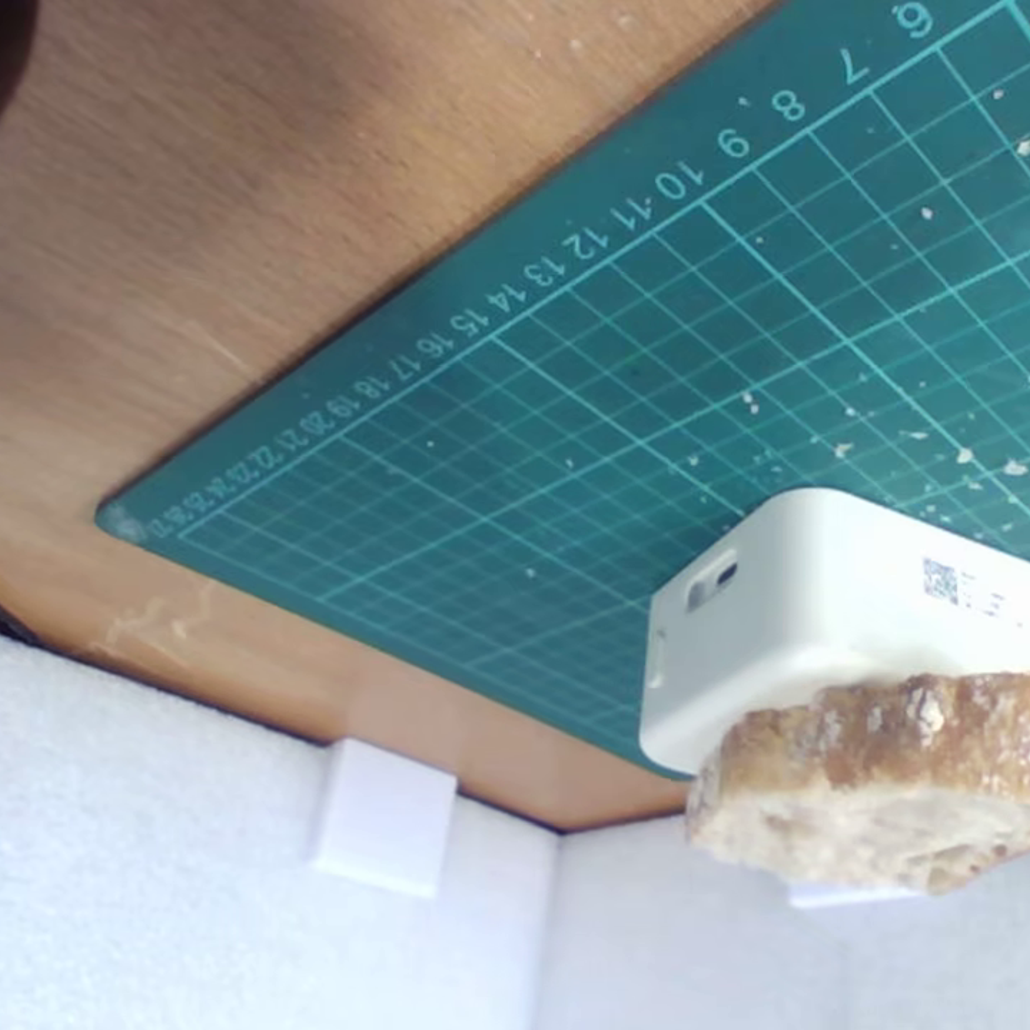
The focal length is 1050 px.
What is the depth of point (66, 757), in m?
0.503
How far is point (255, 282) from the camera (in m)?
0.311
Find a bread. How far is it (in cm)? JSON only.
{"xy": [896, 784], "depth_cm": 29.2}
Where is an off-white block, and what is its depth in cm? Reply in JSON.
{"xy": [388, 798], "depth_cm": 60.7}
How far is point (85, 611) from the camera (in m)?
0.485
